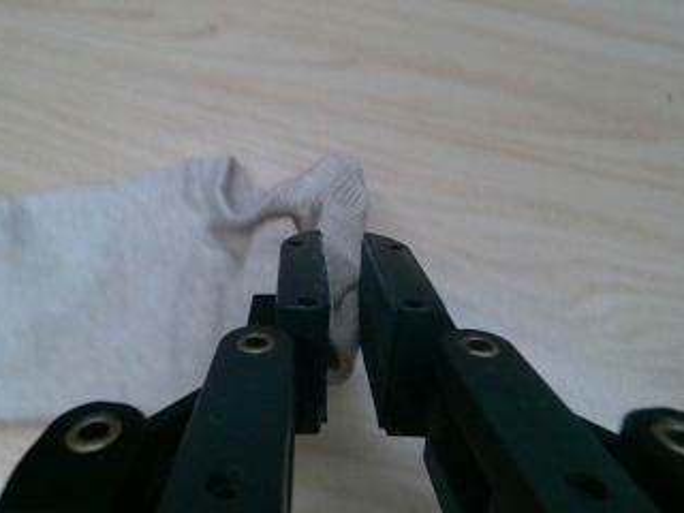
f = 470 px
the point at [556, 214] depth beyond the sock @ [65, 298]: 35 mm
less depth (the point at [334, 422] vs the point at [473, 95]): the point at [334, 422]
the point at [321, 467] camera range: 118 mm
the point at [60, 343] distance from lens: 116 mm
